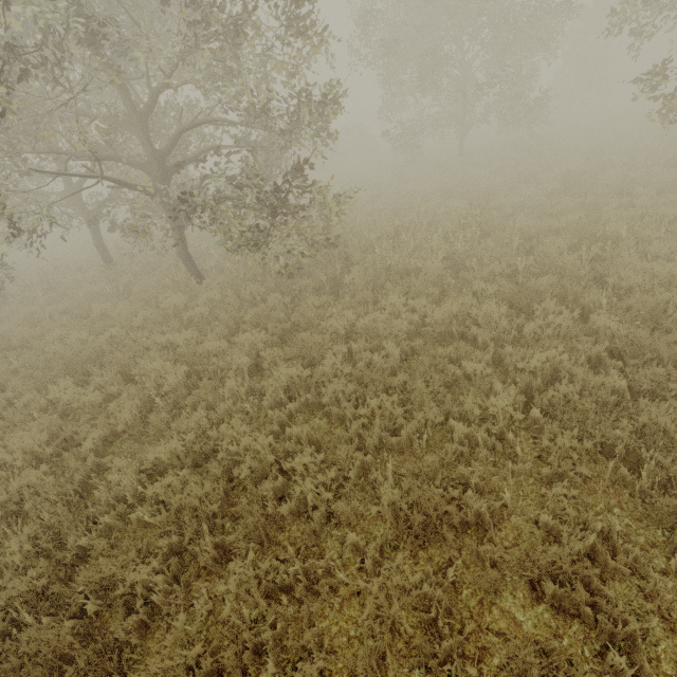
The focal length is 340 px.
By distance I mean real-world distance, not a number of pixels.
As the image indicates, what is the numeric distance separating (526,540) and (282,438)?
299cm

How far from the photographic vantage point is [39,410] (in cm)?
654

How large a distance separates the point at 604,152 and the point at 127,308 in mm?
17075

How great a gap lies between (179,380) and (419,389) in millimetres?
4180

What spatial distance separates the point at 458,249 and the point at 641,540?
6.43 m

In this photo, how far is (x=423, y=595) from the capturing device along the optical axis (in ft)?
9.64

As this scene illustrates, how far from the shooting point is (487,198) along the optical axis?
11.2m

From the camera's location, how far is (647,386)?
4.07 m

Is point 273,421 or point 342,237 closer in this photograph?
point 273,421

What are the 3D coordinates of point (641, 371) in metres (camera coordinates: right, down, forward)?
(3.67, 0.40, 4.10)

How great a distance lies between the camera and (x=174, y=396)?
6.06 m

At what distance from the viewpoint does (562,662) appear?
93.7 inches

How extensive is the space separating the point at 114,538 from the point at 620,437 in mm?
5993

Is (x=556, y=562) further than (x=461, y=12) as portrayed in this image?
No

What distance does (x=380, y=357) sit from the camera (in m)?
5.53

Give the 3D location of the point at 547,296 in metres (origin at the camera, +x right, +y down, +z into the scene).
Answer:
(3.62, -0.72, 5.87)

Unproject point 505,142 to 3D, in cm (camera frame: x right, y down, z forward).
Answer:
(924, -1089, 1878)

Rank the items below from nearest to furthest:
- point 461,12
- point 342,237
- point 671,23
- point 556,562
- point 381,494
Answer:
point 556,562 → point 381,494 → point 342,237 → point 461,12 → point 671,23

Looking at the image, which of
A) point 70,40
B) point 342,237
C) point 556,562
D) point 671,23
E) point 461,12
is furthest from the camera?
point 671,23

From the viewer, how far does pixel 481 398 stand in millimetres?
4840

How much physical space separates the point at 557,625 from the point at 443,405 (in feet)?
7.78

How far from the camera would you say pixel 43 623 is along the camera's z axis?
3.21m
